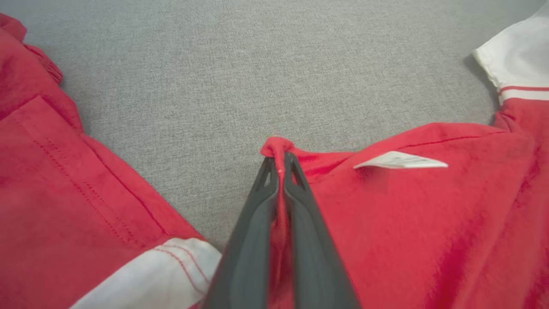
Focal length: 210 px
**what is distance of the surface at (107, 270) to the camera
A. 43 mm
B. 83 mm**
B.

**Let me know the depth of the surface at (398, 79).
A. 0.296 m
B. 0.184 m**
B.

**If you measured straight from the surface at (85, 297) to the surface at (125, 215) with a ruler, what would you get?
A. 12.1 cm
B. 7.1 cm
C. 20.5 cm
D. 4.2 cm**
D.

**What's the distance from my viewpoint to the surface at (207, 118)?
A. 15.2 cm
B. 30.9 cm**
A.

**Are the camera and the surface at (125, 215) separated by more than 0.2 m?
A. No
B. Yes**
A.

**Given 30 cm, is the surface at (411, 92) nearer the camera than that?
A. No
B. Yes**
B.

